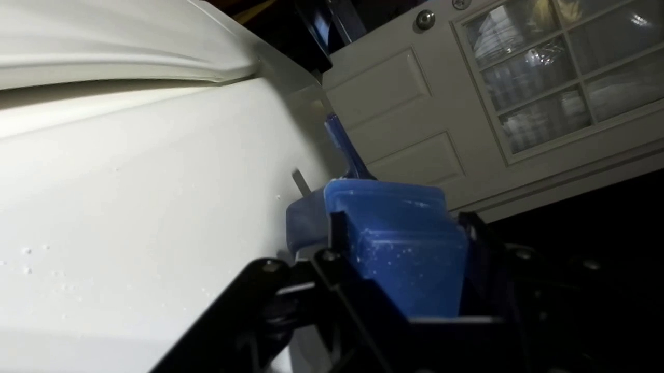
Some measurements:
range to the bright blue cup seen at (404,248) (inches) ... 6.0
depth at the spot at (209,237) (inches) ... 8.1
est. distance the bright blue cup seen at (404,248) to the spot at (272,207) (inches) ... 5.4
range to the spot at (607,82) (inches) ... 48.2
